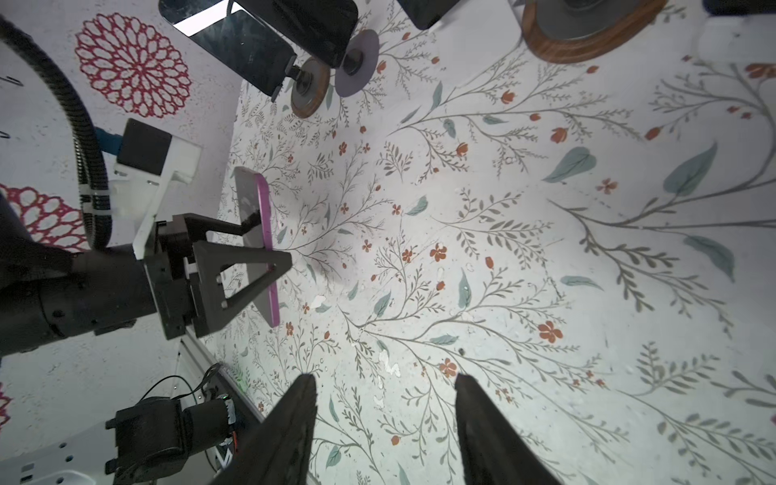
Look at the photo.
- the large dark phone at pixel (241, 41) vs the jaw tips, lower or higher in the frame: higher
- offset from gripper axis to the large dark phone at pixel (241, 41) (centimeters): left: 18 / up: 14
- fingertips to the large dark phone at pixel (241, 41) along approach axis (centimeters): 35
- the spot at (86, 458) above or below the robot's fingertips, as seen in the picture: below
